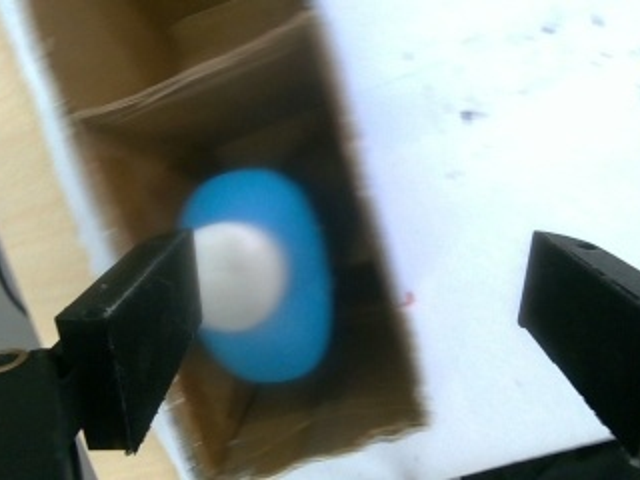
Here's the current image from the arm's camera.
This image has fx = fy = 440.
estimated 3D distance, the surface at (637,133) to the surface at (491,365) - 18.9 cm
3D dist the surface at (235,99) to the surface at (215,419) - 14.5 cm
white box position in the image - not in view
